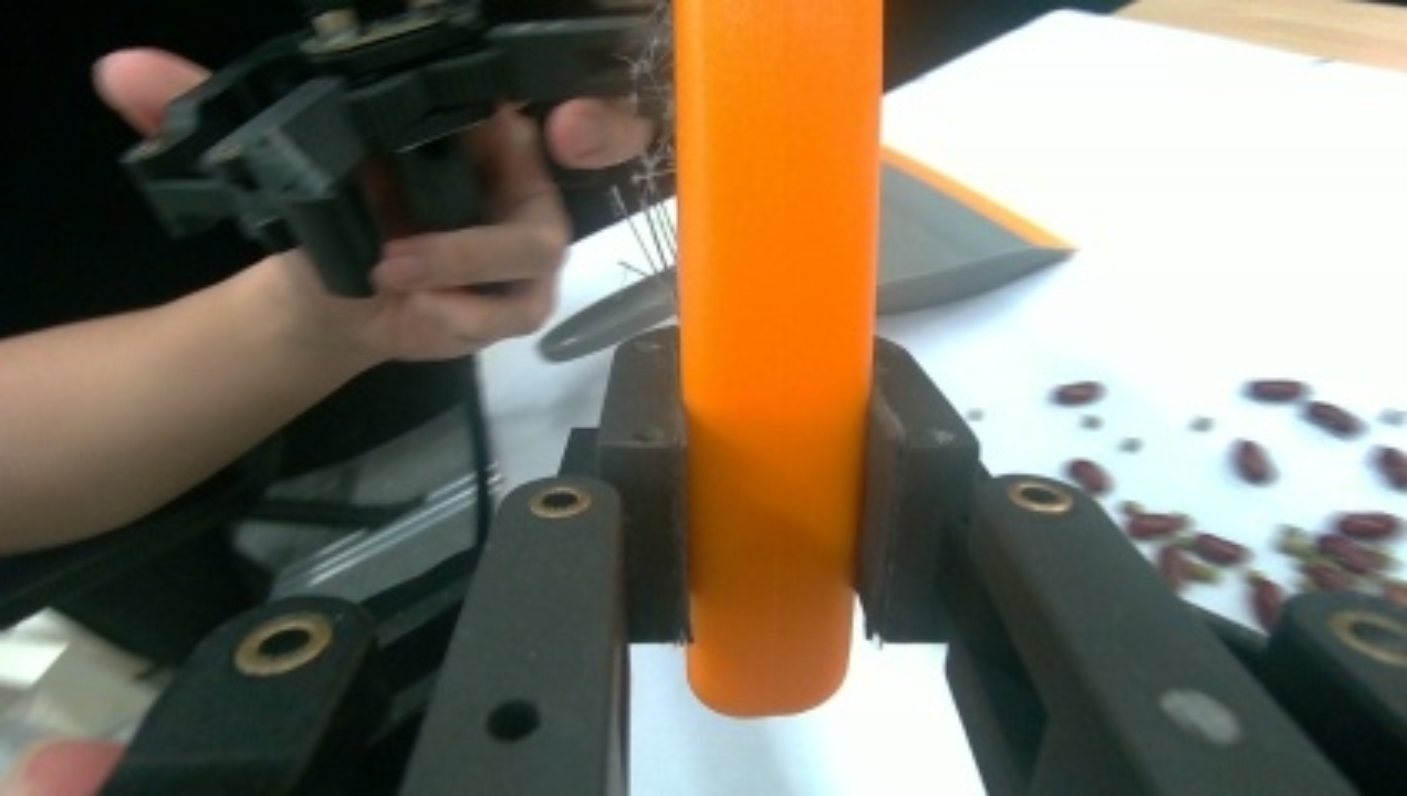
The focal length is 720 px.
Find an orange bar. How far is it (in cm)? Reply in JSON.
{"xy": [774, 58], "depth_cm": 7.4}
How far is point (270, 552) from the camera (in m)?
1.410
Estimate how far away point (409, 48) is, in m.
0.199
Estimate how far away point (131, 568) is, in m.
0.404
